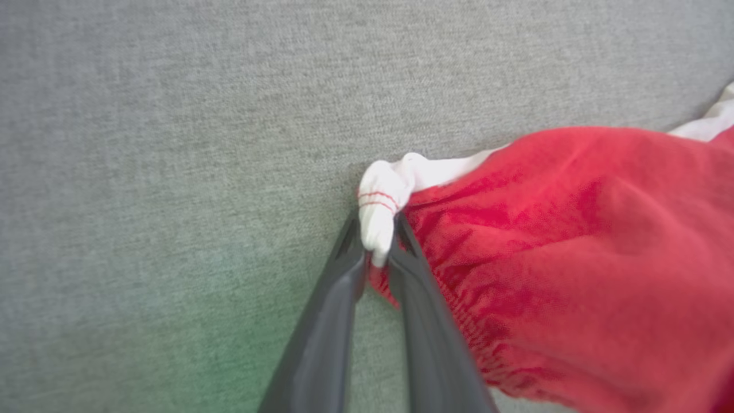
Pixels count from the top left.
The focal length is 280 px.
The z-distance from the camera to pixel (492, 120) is 102 mm.
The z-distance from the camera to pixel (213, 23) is 88 mm.
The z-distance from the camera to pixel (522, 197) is 104 mm.
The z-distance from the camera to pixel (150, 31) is 85 mm.
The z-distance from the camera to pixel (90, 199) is 80 mm.
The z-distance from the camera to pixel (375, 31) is 97 mm.
